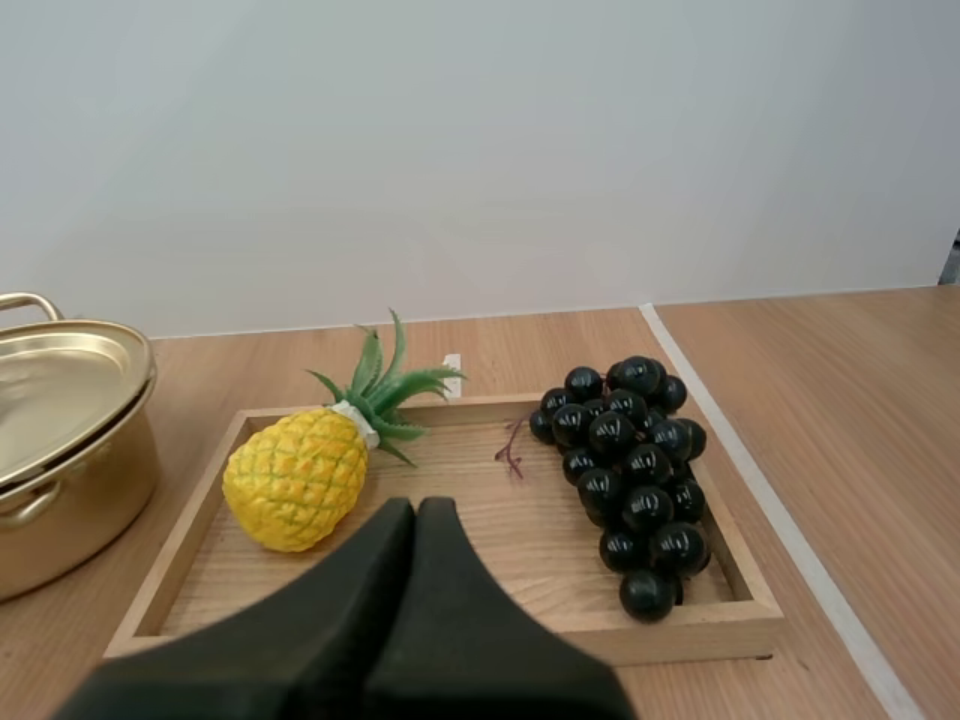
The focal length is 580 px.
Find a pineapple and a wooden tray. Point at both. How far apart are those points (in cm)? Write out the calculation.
Pineapple: pixel (294, 476), depth: about 24.9 cm
Wooden tray: pixel (531, 533), depth: about 28.1 cm
Difference in the image plane: about 11.0 cm
Depth difference = 28.1 - 24.9 = 3.2 cm
Total distance = sqrt(difference in the image plane^2 + depth difference^2) = sqrt(11.0^2 + 3.2^2) = 11.5 cm
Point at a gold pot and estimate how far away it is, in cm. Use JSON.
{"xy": [78, 378], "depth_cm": 30.4}
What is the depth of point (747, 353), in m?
0.424
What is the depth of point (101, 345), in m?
0.335
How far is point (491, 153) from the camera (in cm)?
42.2
